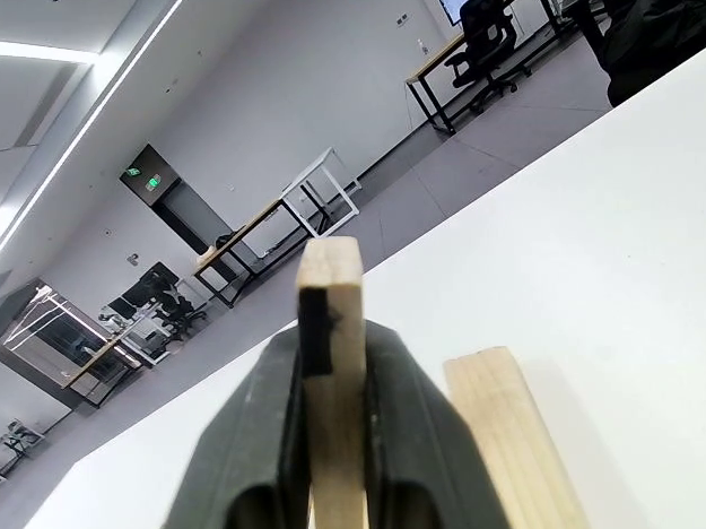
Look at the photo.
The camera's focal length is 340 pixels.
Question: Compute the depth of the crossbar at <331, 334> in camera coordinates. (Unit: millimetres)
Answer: 63 millimetres

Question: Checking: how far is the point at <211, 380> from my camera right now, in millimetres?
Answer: 531 millimetres

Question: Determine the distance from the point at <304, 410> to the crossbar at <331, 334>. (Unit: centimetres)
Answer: 1.6 centimetres

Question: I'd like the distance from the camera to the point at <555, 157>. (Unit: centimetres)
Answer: 35.6 centimetres

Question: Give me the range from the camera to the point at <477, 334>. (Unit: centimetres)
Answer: 23.6 centimetres

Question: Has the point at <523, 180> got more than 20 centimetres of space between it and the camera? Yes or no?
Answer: Yes

